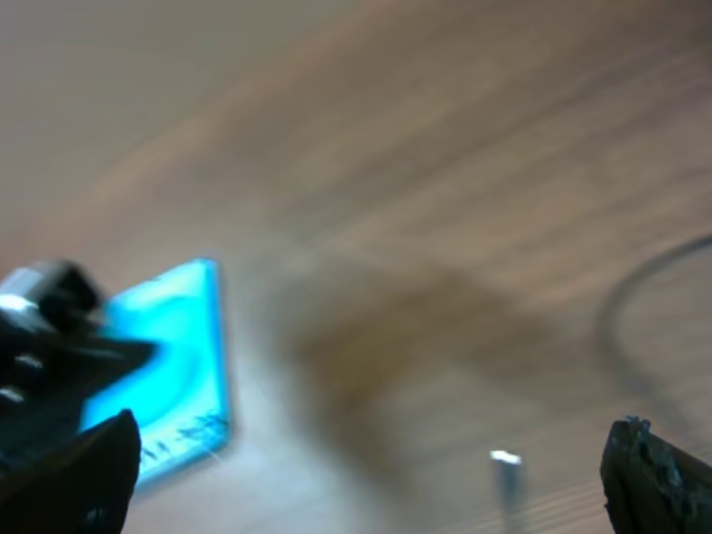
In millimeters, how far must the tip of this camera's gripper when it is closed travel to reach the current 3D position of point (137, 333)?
204

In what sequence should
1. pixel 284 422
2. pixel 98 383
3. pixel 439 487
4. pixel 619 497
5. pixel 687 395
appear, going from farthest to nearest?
pixel 284 422
pixel 439 487
pixel 687 395
pixel 98 383
pixel 619 497

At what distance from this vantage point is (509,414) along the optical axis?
1.217 feet

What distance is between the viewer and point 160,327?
0.849 feet

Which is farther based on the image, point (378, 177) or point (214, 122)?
point (214, 122)

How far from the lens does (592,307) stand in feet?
1.198

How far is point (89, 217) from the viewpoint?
625 millimetres

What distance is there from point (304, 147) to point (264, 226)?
0.094 m

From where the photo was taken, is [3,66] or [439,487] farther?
[3,66]

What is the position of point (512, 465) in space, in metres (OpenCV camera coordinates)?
(0.119, 0.151, 0.361)

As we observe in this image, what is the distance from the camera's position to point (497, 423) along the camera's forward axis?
37.3 centimetres

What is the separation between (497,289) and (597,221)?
0.095 meters

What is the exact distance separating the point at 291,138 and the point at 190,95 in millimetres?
154

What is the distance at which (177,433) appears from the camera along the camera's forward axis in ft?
0.651

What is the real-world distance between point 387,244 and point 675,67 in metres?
0.280

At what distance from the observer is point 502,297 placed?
0.395 m

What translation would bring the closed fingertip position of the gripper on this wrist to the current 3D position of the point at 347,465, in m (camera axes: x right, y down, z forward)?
(-0.010, 0.135, 0.318)

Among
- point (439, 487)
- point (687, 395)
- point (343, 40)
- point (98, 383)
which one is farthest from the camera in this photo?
point (343, 40)

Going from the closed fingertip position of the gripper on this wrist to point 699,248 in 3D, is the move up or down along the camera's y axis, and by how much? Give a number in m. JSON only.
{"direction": "up", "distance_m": 0.048}

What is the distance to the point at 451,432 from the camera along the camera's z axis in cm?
38.5

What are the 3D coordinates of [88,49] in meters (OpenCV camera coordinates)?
(-0.268, -0.218, 0.487)

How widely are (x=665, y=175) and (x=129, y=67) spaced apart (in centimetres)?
52.7

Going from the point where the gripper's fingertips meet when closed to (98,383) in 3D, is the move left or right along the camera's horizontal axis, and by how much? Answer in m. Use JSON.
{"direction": "left", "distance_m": 0.125}

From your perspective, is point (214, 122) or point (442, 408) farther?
point (214, 122)

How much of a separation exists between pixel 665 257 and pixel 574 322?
0.270 ft

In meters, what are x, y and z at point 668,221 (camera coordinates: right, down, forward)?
(0.239, -0.035, 0.358)

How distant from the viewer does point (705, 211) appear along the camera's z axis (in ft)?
1.146
